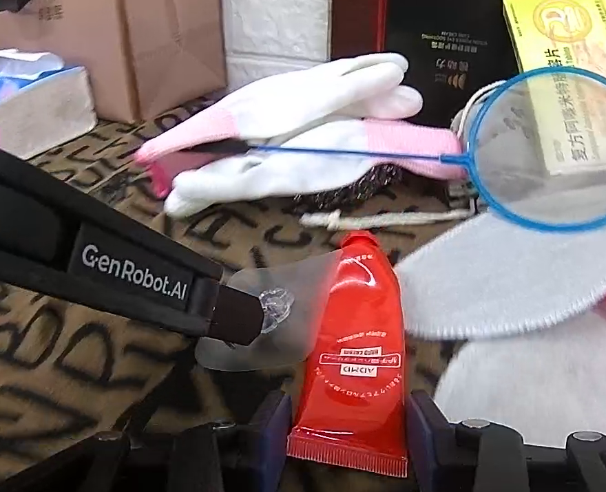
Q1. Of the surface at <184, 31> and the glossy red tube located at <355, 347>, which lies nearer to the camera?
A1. glossy red tube located at <355, 347>

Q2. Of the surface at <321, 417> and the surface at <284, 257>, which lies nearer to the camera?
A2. surface at <321, 417>

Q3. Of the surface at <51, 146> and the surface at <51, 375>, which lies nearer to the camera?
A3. surface at <51, 375>

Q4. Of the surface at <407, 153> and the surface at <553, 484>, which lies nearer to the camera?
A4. surface at <553, 484>

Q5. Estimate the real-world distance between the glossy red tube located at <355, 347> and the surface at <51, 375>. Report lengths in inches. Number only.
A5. 5

